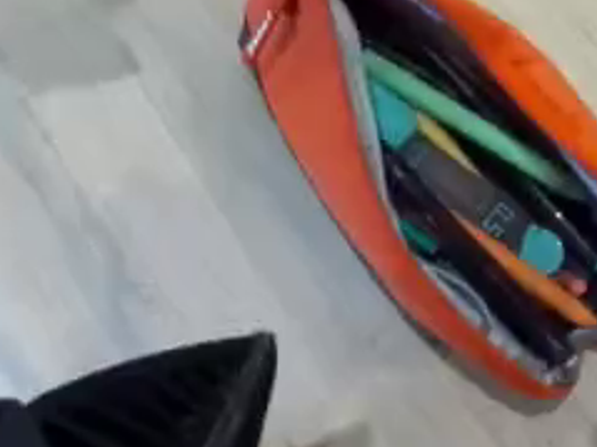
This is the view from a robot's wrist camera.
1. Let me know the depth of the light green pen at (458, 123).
Roughly 38.1 centimeters.
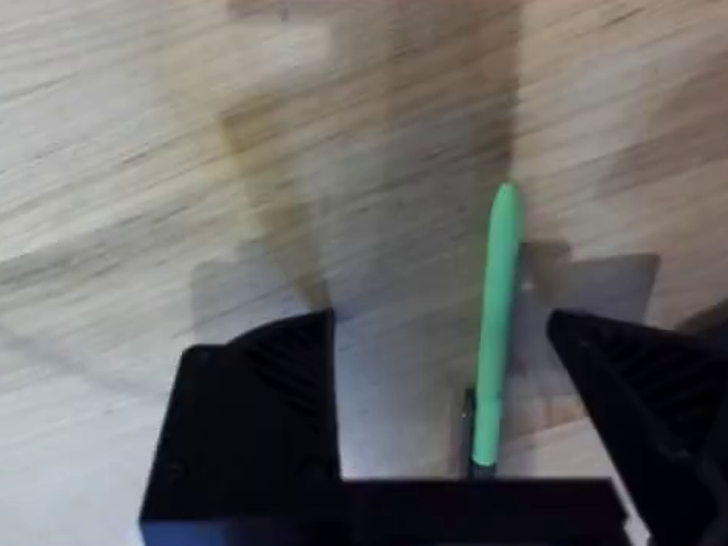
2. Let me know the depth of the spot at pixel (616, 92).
Roughly 18.8 centimeters.
